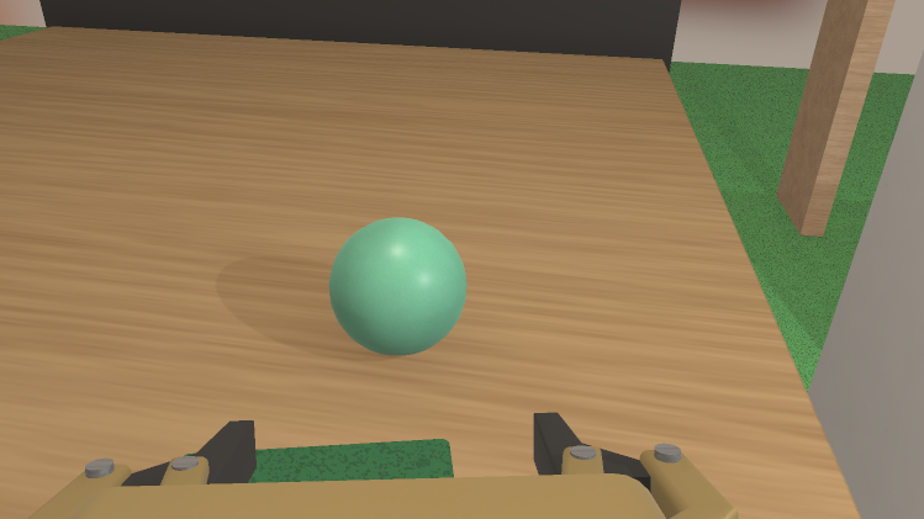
the surface at (441,459) sideways distance from gripper - right: 1.1 cm
L/R of the surface at (476,367) w.r.t. gripper - right
tool-frame up/down offset to the ball - up: 0.2 cm
